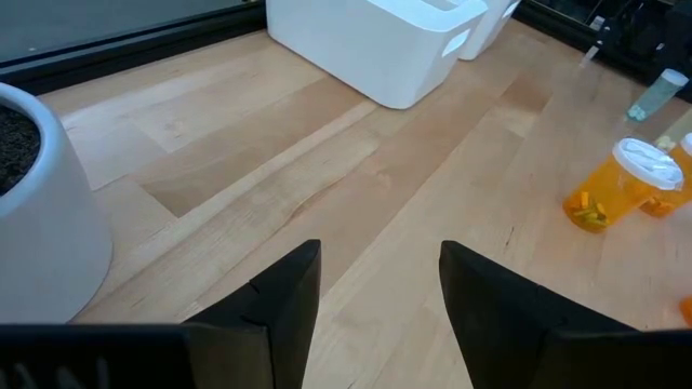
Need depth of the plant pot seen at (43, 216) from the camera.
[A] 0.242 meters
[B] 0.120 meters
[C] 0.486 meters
B
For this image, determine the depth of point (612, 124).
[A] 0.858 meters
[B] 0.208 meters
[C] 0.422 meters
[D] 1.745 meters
C
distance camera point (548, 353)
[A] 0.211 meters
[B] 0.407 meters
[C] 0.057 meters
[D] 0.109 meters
C
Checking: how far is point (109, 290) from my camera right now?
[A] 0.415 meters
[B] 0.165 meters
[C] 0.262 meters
B
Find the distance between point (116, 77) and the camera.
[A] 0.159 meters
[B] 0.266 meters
B
